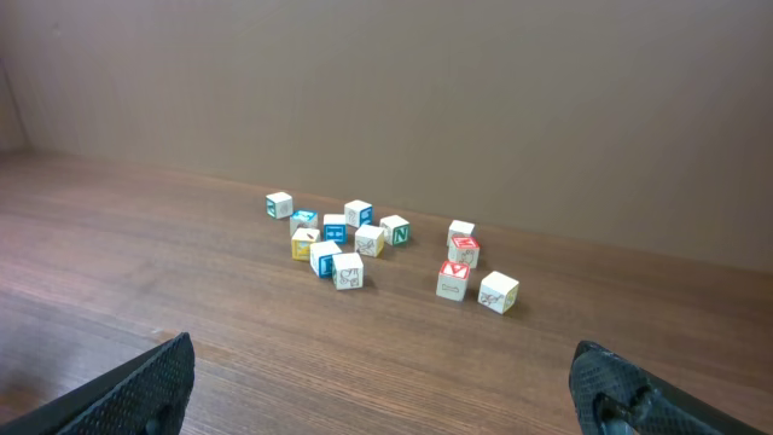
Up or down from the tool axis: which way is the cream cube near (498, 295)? down
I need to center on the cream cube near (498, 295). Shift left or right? right
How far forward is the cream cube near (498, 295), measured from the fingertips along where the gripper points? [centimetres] 27
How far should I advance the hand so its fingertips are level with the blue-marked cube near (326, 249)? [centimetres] 33
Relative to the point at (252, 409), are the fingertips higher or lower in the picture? higher
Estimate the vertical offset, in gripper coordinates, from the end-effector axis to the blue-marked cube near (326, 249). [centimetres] 16 down
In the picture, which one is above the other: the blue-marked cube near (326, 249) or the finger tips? the blue-marked cube near (326, 249)
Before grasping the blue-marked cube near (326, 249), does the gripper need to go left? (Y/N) Y
